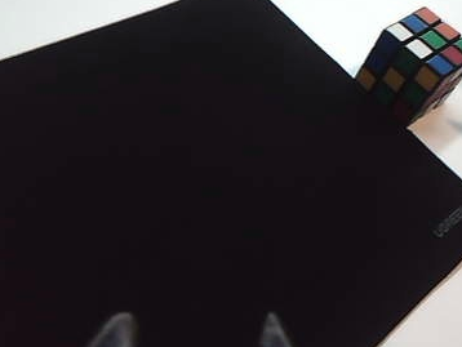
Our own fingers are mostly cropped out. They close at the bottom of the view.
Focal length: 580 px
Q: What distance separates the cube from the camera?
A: The depth is 41.6cm.
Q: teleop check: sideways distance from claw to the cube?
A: Close to 12.3cm to the right.
